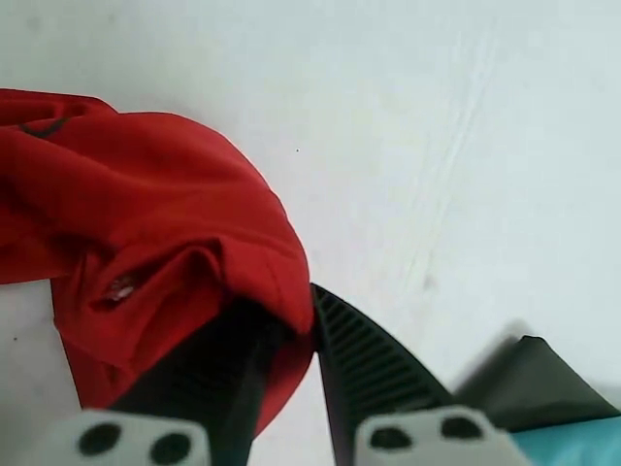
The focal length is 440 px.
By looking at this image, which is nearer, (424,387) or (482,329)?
(424,387)

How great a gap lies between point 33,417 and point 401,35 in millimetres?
265

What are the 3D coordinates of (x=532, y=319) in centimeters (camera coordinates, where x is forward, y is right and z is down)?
(23.8, 11.5, 4.7)

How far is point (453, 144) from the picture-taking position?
0.227 m

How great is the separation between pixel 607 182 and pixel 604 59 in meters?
0.065

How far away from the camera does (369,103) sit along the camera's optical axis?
222 millimetres

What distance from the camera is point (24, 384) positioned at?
0.216 meters

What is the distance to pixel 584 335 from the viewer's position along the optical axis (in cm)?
24.1

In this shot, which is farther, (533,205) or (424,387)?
(533,205)

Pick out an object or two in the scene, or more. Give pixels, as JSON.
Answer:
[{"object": "crumpled red cotton shirt", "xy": [147, 194]}]

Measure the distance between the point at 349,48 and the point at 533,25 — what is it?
3.80 inches

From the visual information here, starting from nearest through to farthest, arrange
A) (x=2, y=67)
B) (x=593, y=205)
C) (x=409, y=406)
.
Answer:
(x=409, y=406) < (x=2, y=67) < (x=593, y=205)

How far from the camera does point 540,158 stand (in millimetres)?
232

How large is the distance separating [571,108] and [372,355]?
200 mm

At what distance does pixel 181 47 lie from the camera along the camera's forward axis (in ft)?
0.696

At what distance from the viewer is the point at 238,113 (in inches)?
8.52

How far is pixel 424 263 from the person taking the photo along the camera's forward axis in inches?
9.06

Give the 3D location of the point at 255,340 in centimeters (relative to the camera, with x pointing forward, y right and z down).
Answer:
(10.9, -1.6, 2.7)
